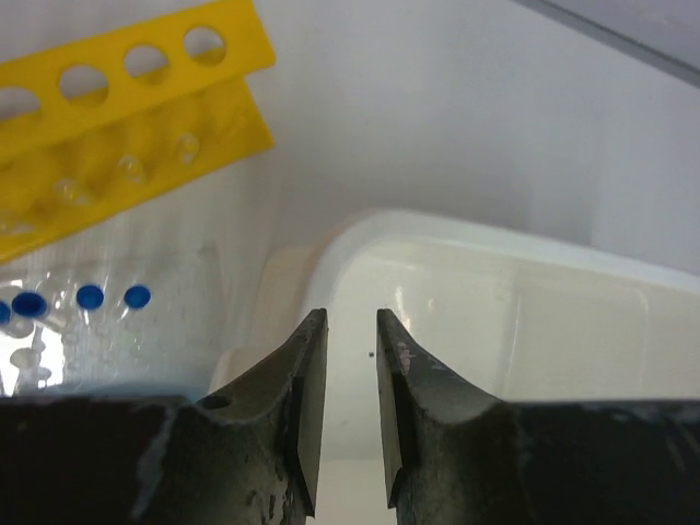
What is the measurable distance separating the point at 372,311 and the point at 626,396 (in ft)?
0.734

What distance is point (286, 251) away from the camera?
0.345 metres

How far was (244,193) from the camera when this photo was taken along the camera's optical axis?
0.328 meters

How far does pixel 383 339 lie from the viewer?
11.4 cm

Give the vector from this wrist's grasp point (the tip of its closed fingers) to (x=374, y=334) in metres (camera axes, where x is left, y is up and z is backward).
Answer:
(-0.019, -0.046, -0.237)

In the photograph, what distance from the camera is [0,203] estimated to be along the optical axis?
0.844 feet

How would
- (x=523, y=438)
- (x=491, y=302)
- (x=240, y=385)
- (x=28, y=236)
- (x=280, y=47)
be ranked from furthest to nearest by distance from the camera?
(x=491, y=302), (x=280, y=47), (x=28, y=236), (x=240, y=385), (x=523, y=438)

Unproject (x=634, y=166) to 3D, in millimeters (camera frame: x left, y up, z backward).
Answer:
(-342, 116, -519)

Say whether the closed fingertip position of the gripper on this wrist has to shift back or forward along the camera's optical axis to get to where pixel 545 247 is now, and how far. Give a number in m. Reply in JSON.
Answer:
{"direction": "forward", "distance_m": 0.074}

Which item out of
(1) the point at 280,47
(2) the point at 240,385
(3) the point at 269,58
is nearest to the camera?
(2) the point at 240,385

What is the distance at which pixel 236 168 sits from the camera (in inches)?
12.76

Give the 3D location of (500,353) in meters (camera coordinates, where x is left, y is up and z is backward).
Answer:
(-0.153, -0.098, -0.453)

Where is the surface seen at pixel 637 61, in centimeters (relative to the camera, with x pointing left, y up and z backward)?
(-33.6, 23.9, -50.4)

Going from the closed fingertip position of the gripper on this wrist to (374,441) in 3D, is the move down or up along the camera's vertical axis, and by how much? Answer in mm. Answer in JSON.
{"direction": "down", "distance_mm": 149}

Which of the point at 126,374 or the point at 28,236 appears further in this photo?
the point at 126,374

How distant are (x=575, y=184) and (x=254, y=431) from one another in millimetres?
517

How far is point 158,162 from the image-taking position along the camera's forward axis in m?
0.290

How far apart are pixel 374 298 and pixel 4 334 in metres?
0.267

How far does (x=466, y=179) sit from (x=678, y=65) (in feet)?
1.249

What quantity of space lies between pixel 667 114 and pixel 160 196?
602mm

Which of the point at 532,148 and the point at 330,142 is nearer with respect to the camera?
the point at 330,142

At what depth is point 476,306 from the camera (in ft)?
1.420

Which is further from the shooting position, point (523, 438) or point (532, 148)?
point (532, 148)

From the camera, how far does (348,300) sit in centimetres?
37.2

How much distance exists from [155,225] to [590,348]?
1.237ft

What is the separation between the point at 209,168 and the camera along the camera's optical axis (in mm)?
306

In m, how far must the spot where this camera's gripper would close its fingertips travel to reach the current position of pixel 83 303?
0.157
